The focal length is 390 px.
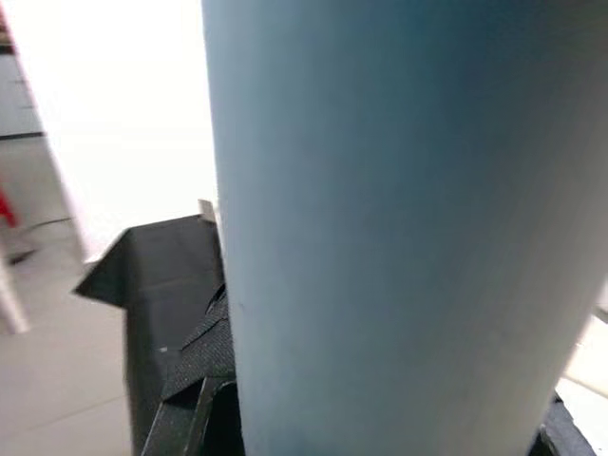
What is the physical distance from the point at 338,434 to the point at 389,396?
1.2 centimetres

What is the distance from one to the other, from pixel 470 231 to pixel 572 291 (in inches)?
0.76

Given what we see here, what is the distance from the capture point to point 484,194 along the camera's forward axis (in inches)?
1.78

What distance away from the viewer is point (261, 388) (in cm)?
6.3

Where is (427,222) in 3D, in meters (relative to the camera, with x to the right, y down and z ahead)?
(0.015, 0.000, 0.046)

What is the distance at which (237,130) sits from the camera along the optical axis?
0.052 m

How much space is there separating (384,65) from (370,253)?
0.022m

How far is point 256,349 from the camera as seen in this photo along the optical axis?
0.200 ft

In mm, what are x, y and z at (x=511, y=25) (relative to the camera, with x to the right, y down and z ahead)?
(22, -21, 41)

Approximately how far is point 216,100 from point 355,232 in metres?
0.027

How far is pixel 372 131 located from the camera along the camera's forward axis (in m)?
0.045

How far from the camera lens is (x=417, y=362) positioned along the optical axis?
53 mm

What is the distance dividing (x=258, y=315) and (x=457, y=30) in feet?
0.148

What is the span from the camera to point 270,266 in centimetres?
5.4

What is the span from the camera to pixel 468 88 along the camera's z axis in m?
0.043

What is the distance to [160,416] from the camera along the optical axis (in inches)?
2.53

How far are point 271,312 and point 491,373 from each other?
1.27 inches

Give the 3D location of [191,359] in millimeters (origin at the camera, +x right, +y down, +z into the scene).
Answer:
(-21, 25, 70)
